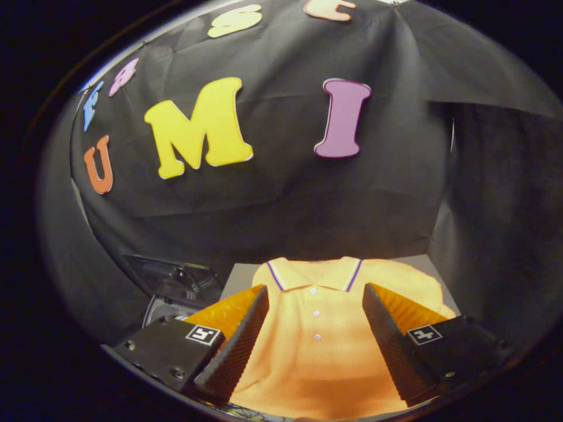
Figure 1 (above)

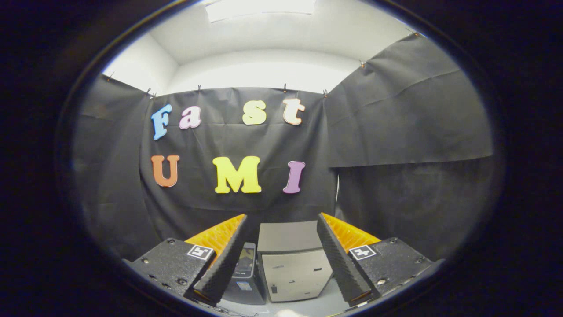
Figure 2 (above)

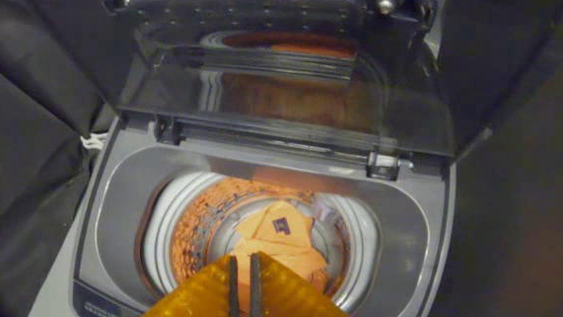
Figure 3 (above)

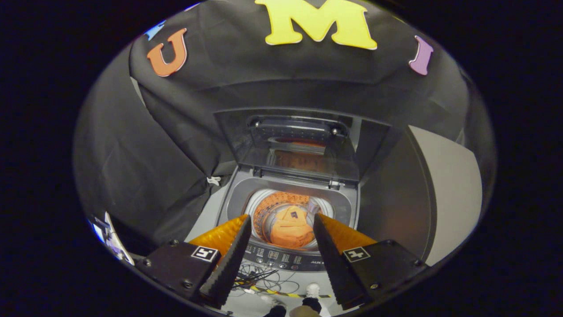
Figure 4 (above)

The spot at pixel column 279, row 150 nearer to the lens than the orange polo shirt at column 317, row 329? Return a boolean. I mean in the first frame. False
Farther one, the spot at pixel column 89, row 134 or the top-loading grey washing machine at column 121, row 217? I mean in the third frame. spot at pixel column 89, row 134
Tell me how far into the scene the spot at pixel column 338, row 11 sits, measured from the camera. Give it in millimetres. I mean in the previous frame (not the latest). 146
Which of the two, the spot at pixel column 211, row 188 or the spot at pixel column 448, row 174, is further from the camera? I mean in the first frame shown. spot at pixel column 211, row 188
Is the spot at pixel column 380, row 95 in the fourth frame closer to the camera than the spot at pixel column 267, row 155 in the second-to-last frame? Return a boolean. False
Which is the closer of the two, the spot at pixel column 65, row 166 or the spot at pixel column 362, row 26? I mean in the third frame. spot at pixel column 362, row 26
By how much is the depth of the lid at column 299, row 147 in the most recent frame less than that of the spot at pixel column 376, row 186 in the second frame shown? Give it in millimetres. 438
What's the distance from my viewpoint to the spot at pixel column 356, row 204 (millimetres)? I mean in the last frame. 301
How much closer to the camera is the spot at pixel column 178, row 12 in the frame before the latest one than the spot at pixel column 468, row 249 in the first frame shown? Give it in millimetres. 167
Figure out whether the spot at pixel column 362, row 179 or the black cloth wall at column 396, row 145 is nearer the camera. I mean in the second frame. black cloth wall at column 396, row 145
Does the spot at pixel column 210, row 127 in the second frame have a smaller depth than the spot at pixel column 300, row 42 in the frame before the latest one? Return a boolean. False
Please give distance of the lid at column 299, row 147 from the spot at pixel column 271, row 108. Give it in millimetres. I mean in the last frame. 110
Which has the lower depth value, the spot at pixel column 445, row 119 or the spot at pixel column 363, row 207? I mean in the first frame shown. spot at pixel column 445, row 119
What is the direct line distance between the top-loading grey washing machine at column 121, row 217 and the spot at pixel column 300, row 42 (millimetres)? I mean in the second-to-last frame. 279
